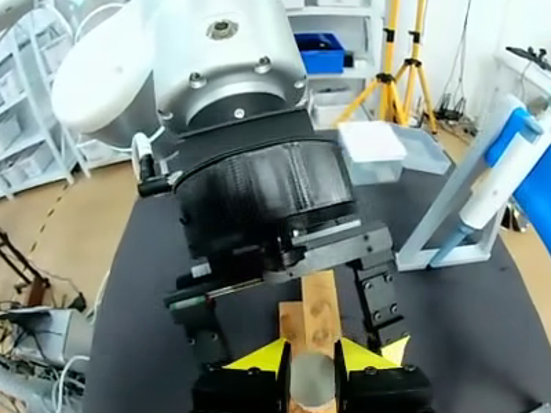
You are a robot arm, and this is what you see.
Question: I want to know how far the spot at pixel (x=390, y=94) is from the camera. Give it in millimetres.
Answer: 1613 millimetres.

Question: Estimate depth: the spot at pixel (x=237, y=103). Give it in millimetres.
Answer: 145 millimetres.

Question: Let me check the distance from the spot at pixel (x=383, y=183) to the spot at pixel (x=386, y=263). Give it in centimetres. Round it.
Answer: 40 centimetres.

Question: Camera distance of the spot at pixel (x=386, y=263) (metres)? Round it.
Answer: 0.16 metres.

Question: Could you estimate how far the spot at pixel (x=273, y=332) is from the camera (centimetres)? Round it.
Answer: 35 centimetres.

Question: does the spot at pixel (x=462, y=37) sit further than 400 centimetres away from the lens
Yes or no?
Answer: No.

